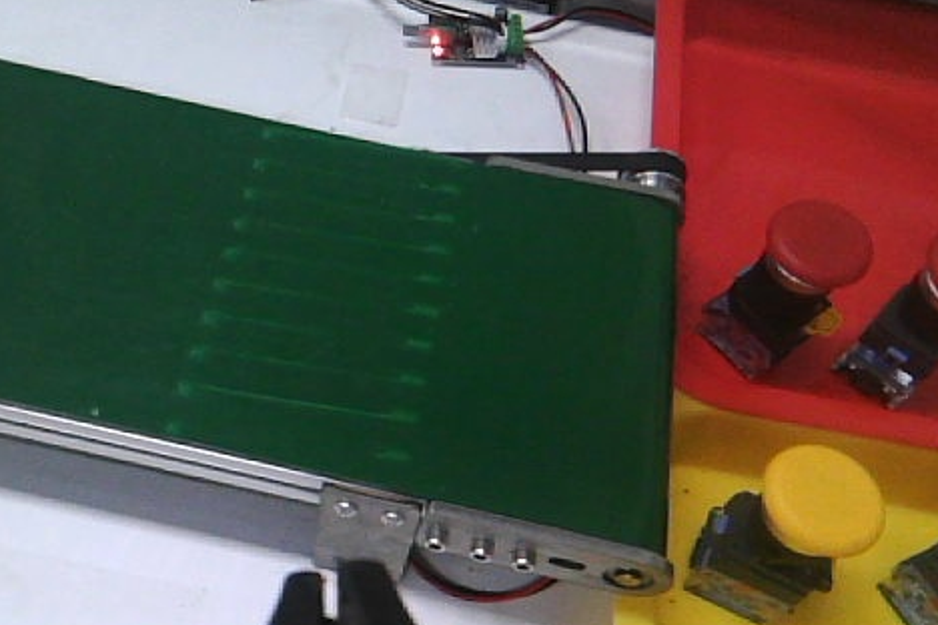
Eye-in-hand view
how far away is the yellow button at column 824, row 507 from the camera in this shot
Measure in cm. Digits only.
31.0
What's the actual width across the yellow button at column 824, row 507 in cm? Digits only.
3.6
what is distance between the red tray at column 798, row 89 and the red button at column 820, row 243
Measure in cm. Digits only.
19.2
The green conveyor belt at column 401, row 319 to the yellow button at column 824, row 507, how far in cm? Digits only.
14.7
